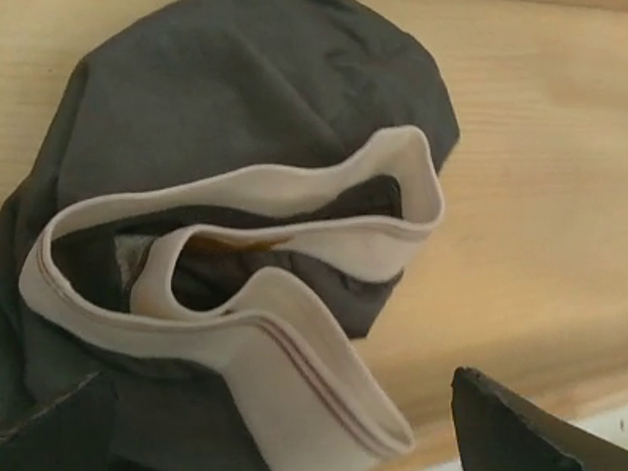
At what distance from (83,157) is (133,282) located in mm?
43

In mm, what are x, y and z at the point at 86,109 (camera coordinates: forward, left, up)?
(200, 73, 40)

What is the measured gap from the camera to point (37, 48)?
0.242 metres

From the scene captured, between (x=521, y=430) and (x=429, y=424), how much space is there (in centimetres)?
14.9

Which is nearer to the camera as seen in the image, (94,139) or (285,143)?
(94,139)

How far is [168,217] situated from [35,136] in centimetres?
7.6

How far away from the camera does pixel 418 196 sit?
248 mm

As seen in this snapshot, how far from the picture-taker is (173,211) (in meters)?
0.197

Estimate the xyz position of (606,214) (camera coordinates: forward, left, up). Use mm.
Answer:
(360, -171, 12)

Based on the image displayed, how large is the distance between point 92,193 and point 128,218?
1.5 cm

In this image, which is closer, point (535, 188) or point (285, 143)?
point (285, 143)

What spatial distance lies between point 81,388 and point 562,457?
9.5 centimetres

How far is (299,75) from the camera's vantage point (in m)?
0.247

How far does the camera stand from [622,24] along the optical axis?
1.288 ft

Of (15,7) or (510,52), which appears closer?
(15,7)

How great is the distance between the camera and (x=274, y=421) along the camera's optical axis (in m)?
0.193

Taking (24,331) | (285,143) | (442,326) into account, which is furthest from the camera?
(442,326)

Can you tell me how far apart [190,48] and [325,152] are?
0.209 ft

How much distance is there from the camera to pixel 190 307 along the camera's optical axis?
0.661 feet

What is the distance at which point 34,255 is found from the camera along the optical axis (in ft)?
0.559

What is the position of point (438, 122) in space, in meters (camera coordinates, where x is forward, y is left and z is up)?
(0.292, -0.058, 0.052)

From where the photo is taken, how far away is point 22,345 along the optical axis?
19.4 cm

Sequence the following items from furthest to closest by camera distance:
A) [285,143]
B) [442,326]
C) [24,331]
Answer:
[442,326]
[285,143]
[24,331]
